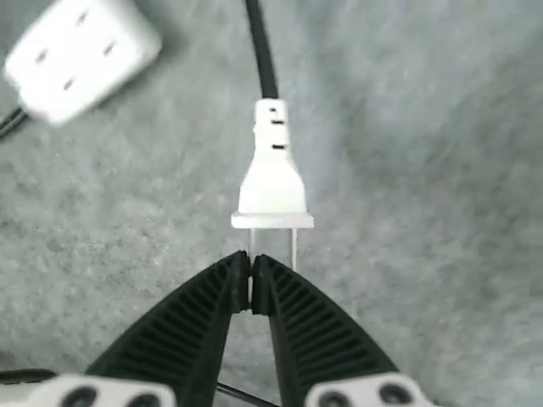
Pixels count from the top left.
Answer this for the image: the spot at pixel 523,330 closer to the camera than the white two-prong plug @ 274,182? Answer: no
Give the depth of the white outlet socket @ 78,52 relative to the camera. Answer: 13.2 cm
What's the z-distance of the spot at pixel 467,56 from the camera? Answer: 14.7 cm
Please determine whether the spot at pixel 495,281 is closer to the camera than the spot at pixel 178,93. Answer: no
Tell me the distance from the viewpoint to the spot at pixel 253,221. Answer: 11.9 cm
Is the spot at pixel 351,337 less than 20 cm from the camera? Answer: yes
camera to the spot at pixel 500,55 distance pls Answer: 14.6 cm
